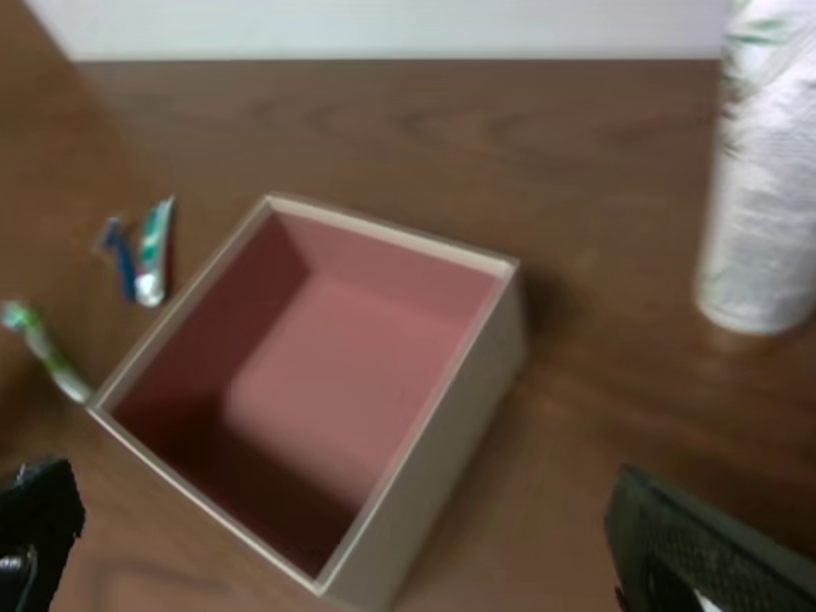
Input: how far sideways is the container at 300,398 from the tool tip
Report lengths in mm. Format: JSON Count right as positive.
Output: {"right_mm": -27}
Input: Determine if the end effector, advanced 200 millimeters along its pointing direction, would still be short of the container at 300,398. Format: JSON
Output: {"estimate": true}
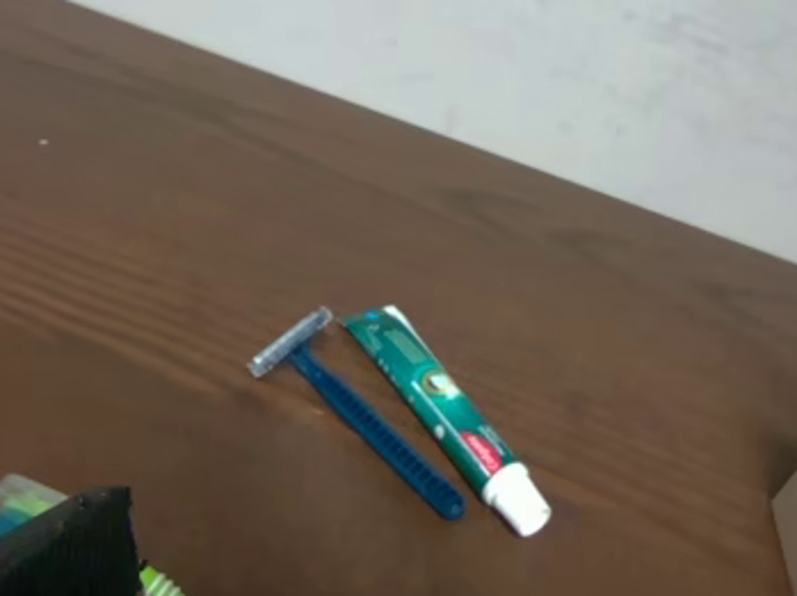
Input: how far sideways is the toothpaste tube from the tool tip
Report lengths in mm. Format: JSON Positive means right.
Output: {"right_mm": -16}
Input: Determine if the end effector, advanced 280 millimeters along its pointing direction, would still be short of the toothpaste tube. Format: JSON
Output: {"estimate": false}
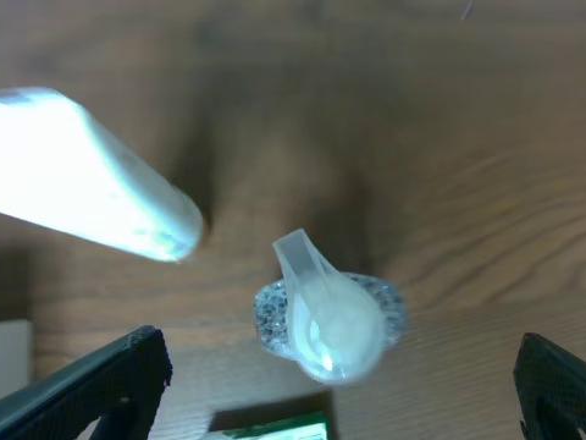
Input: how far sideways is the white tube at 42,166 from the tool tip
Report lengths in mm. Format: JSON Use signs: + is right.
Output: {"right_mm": -95}
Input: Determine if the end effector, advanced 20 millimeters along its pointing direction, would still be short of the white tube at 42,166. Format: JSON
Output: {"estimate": true}
